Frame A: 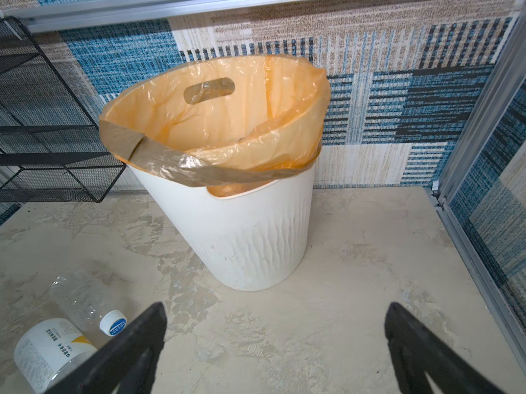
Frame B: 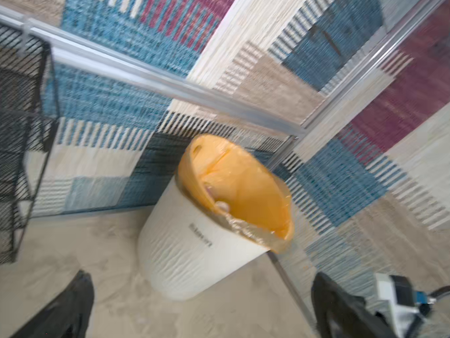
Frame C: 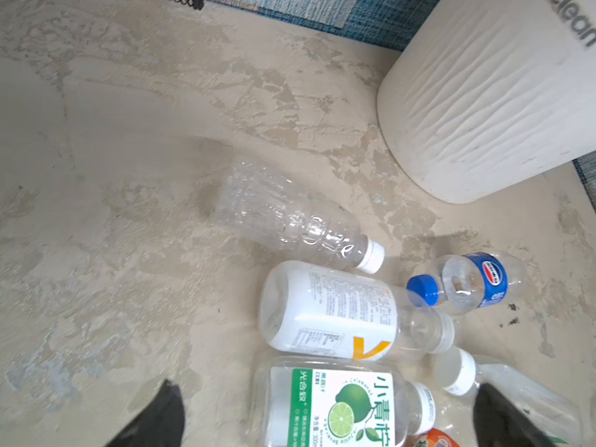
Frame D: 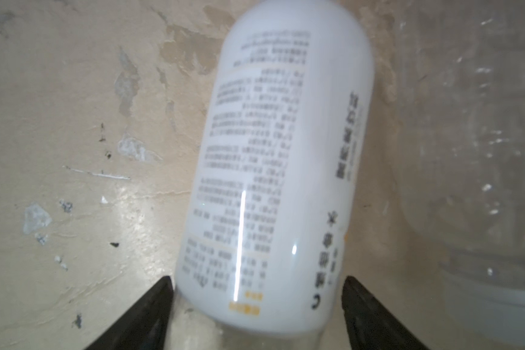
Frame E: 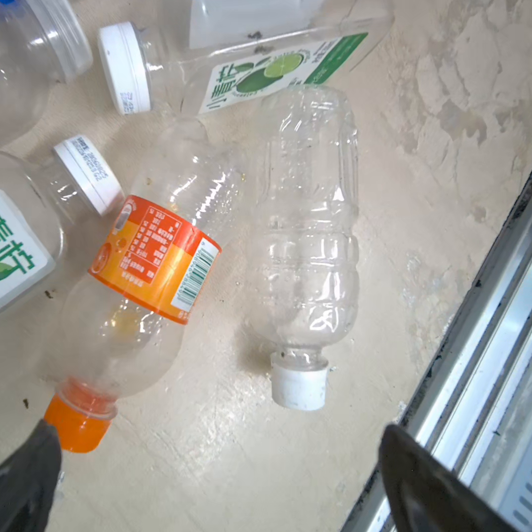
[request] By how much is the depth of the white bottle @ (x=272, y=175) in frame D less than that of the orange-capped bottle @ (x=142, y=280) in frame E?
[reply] 7.5 cm
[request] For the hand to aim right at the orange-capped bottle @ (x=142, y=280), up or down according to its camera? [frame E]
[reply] up
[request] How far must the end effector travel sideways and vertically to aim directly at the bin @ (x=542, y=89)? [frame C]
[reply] right: 18.6 cm, up: 4.3 cm
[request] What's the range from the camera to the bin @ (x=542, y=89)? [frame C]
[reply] around 29.6 cm
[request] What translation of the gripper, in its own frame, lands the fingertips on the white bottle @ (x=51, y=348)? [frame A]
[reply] left: 31.9 cm, down: 23.2 cm, forward: 12.3 cm
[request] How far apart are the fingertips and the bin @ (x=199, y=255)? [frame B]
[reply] around 34.4 cm
